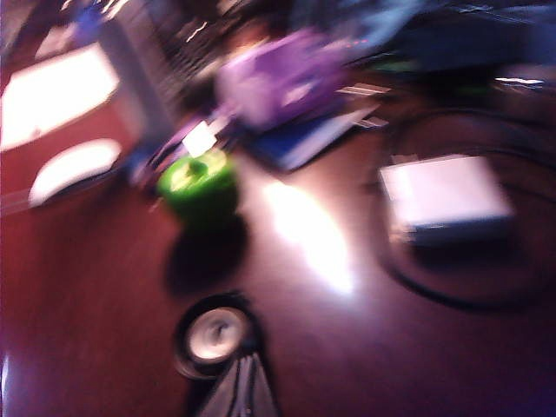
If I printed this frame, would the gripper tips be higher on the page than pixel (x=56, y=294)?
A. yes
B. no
B
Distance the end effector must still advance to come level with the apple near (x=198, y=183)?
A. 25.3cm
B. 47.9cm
A
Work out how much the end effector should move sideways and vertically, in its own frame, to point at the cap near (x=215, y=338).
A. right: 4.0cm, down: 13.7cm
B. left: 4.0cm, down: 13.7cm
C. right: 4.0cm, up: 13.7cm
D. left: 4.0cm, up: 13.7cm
B
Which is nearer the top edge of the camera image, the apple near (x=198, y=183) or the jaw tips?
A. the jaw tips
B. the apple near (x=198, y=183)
B
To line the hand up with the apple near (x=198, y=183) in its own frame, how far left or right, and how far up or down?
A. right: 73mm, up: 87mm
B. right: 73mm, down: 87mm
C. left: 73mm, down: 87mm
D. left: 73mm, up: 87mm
C
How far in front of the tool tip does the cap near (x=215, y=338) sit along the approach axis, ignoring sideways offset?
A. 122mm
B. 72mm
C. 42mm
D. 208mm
A
